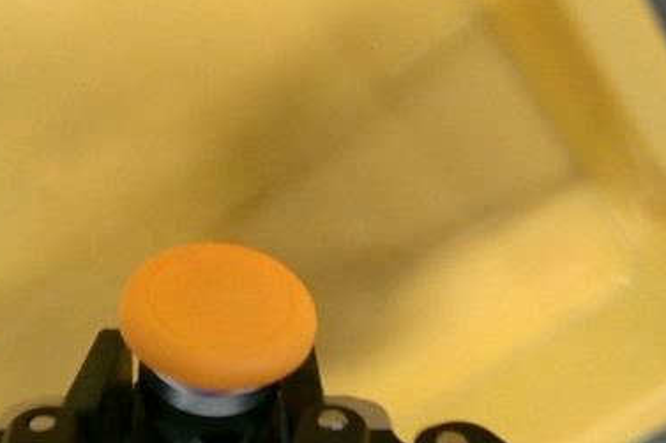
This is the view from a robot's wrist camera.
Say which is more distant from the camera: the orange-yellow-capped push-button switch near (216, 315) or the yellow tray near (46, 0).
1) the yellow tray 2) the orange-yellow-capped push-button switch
1
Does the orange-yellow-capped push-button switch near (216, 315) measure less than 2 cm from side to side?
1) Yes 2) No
2
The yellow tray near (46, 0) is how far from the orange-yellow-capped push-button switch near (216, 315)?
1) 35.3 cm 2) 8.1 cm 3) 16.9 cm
2
